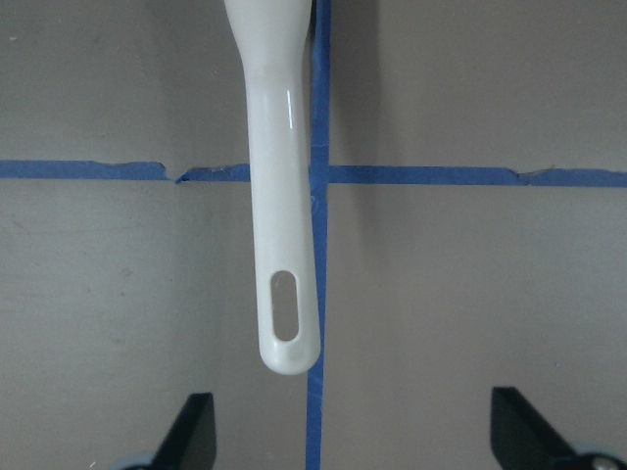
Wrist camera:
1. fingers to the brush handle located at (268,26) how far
approx. 5.6 inches
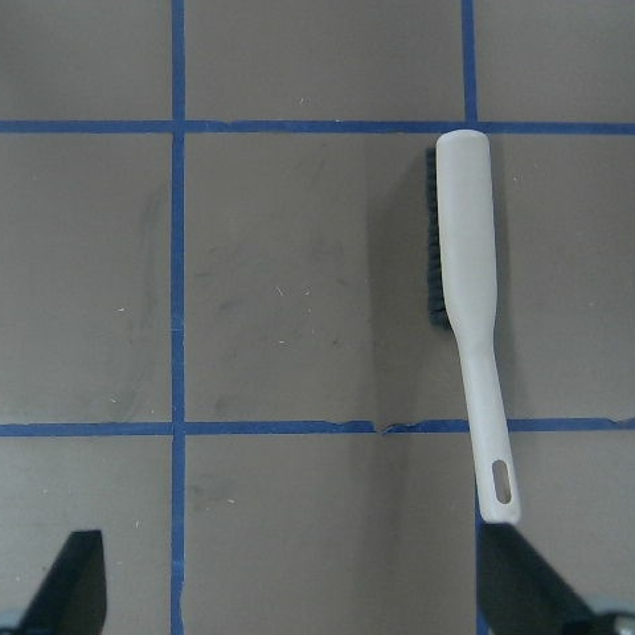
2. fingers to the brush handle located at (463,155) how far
approx. 14.1 inches
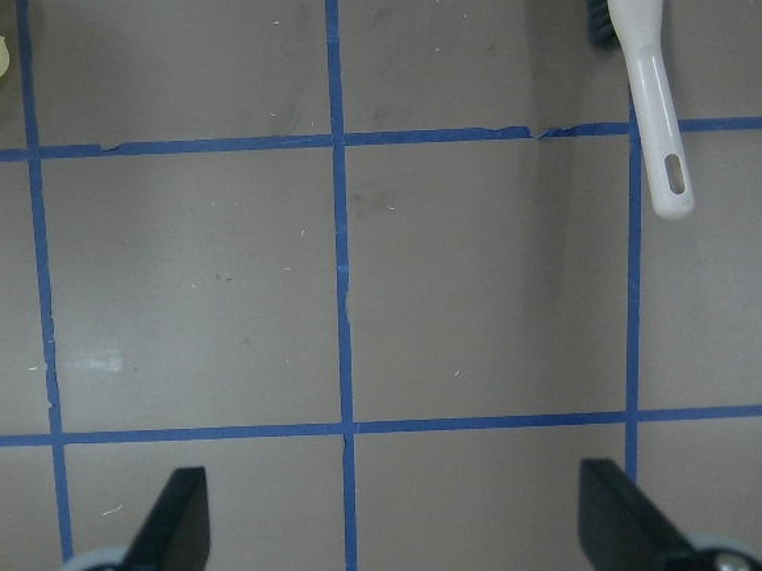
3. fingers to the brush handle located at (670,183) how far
approx. 13.5 inches
